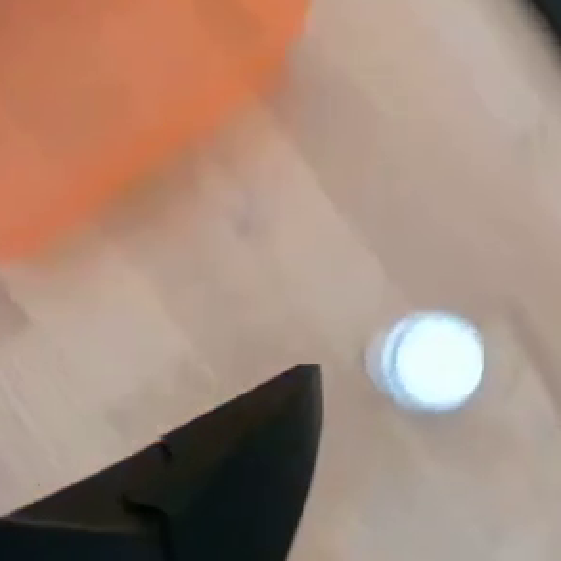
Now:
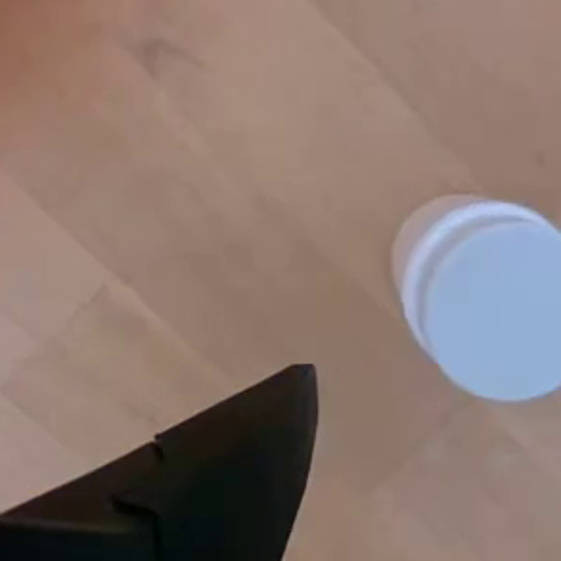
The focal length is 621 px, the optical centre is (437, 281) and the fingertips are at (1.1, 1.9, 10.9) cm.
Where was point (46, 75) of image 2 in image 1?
[183, 235]
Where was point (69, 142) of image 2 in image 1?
[187, 271]
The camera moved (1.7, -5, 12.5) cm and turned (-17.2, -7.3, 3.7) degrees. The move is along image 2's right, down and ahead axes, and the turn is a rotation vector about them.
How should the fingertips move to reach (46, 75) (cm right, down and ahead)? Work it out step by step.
In image 1: (183, 235)
Lens distortion: small
Corrected for the turn = (183, 235) rotated by (17.2, 7.3, -3.7) degrees = (250, 59)
Shift in x = 250 - 46 = 204 px
Pixels from centre = 250 - 437 = -187 px
Depth = (focal length * move right - pixels from centre * move ahead) / shift = (621 * 1.7 - (-187) * 12.5) / 204 = (1055.7 - (-2337.5)) / 204 = 3393.2 / 204 = 16.6 cm
Right of the camera = (x - centre x) * depth / focal length = (46 - 437) * 16.6 / 621 = -10.5 cm
Down from the camera = (y - centre y) * depth / focal length = (75 - 281) * 16.6 / 621 = -5.5 cm
From the fingertips = (right, down, depth) - fingertips = (-10.5, -5.5, 16.6) - (1.1, 1.9, 10.9) = (-11.6, -7.4, 5.7) cm
Would closing now pinch that exact spot? no
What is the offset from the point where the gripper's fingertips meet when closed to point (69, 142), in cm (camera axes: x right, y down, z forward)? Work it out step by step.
In image 1: (187, 271)
Lens distortion: small
Corrected for the turn = (187, 271) rotated by (17.2, 7.3, -3.7) degrees = (260, 96)
Shift in x = 260 - 69 = 191 px
Pixels from centre = 260 - 437 = -177 px
Depth = (focal length * move right - pixels from centre * move ahead) / shift = (621 * 1.7 - (-177) * 12.5) / 191 = (1055.7 - (-2212.5)) / 191 = 3268.2 / 191 = 17.1 cm
Right of the camera = (x - centre x) * depth / focal length = (69 - 437) * 17.1 / 621 = -10.1 cm
Down from the camera = (y - centre y) * depth / focal length = (142 - 281) * 17.1 / 621 = -3.8 cm
From the fingertips = (right, down, depth) - fingertips = (-10.1, -3.8, 17.1) - (1.1, 1.9, 10.9) = (-11.2, -5.7, 6.2) cm
Would closing now pinch that exact spot? no
